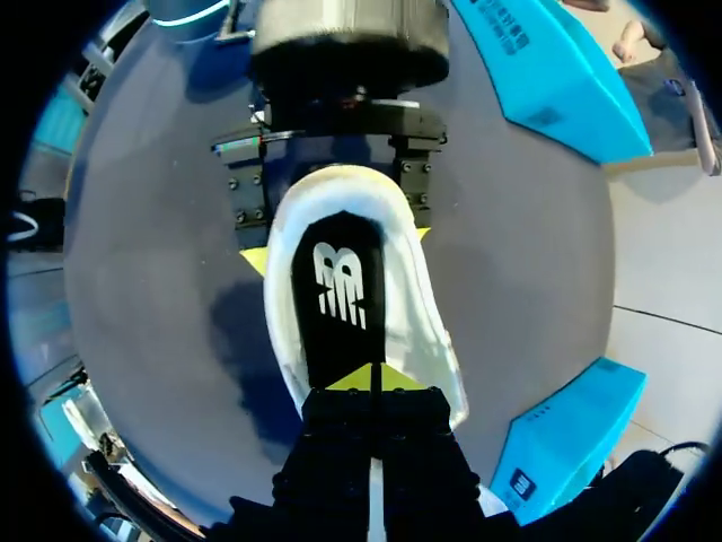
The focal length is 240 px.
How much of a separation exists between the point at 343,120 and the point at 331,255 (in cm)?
7.8

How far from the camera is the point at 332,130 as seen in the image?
0.103 m

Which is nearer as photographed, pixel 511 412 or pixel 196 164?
pixel 196 164

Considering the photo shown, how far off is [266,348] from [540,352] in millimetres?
330

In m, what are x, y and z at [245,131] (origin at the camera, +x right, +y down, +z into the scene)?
(-0.069, -0.076, 0.093)

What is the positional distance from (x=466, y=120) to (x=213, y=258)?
0.924ft

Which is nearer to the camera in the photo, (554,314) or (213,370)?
(213,370)

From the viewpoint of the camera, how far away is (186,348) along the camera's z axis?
16.4 centimetres

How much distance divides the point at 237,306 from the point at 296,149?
5.54 inches

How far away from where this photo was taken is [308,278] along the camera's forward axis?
0.458 feet

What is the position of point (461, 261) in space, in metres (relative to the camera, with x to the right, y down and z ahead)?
(0.080, -0.015, 0.214)

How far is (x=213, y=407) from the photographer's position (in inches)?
6.81

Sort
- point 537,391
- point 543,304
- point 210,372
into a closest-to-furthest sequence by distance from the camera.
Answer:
point 210,372
point 543,304
point 537,391

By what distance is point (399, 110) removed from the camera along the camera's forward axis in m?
0.101

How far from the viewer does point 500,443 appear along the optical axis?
26.4 centimetres

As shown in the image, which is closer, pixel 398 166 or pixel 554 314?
pixel 398 166

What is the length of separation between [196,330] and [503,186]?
338mm

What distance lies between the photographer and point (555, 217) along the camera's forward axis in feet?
0.794

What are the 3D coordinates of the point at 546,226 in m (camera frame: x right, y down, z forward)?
(0.213, -0.064, 0.238)

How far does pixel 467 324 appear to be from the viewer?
0.222m

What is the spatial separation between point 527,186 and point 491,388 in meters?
0.246

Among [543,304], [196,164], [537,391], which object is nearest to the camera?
[196,164]

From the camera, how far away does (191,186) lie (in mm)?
152
